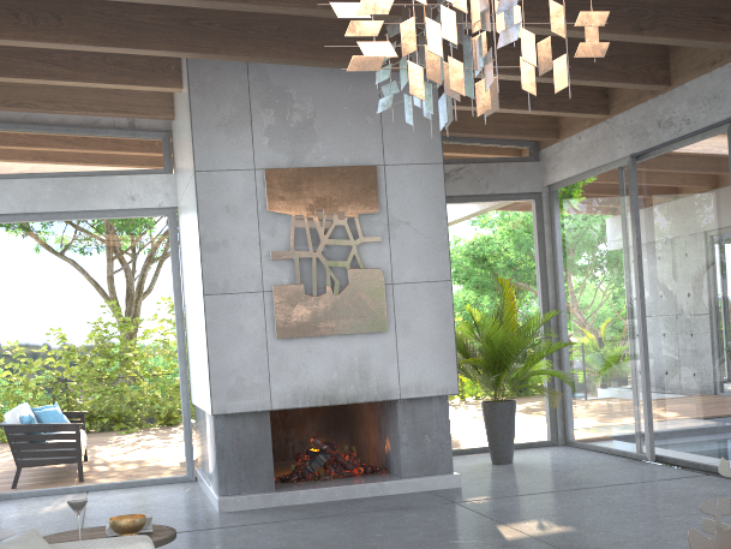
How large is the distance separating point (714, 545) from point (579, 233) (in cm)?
748

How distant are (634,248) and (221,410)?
3.97 meters

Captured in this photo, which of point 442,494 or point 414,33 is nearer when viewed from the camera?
point 414,33

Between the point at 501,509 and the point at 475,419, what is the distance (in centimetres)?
352

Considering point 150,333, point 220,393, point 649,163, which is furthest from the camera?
point 150,333

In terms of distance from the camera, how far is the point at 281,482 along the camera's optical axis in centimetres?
896

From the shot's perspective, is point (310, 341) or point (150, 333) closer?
point (310, 341)

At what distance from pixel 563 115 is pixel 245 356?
12.2 feet

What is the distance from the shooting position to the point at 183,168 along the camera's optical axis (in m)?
9.42

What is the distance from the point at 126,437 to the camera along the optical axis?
33.4 feet

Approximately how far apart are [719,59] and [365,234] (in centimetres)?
298

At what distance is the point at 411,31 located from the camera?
3042 mm

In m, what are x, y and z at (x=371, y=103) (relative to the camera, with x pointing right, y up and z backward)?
(0.05, 1.38, -8.76)

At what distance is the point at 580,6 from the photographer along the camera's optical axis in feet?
23.9

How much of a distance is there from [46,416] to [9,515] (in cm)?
140

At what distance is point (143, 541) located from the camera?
14.7 ft

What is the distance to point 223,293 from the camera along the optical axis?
27.5 ft

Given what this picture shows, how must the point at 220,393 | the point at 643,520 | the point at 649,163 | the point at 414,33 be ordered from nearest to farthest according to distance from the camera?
the point at 414,33 → the point at 643,520 → the point at 220,393 → the point at 649,163

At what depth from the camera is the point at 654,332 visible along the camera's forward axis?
9457 mm

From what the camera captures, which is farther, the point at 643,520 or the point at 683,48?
the point at 683,48

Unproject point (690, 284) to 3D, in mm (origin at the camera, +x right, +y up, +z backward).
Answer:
(2690, -84, -8850)

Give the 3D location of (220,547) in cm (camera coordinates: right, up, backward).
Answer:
(-95, -178, -683)

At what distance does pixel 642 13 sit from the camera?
7388 millimetres
